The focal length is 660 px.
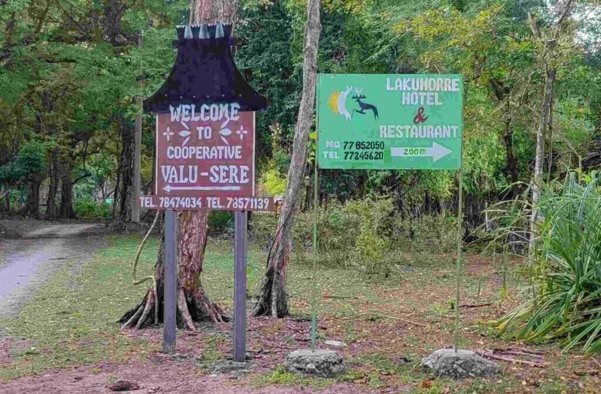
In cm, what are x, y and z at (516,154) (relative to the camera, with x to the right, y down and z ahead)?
(667, -132, 2055)

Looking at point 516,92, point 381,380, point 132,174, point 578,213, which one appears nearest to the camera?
point 381,380

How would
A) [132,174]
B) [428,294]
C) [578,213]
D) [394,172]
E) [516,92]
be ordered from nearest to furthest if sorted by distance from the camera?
[578,213] → [428,294] → [516,92] → [394,172] → [132,174]

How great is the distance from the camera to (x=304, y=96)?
27.5 feet

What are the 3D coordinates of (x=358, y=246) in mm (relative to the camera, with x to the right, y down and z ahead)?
(1203, 1028, 13695)

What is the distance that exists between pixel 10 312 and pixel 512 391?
7183 mm

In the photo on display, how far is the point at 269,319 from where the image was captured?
817cm

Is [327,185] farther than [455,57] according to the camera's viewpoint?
Yes

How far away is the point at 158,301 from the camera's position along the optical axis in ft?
25.8

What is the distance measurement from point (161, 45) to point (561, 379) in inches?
749

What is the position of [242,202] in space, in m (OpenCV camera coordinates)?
(-0.54, 0.05, 6.11)

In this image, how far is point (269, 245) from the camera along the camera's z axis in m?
18.9

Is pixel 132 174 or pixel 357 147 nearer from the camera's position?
pixel 357 147

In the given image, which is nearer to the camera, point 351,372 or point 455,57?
point 351,372

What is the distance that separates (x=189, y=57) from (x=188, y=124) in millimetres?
651

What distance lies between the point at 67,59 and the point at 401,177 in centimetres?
1182

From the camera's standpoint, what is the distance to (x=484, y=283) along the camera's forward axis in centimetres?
1262

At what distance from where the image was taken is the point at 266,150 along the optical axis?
978 inches

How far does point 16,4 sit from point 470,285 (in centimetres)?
1432

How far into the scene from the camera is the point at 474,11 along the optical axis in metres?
15.0

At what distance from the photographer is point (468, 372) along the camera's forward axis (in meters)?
5.45

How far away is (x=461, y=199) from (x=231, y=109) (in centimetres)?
226

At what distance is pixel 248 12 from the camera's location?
73.6ft
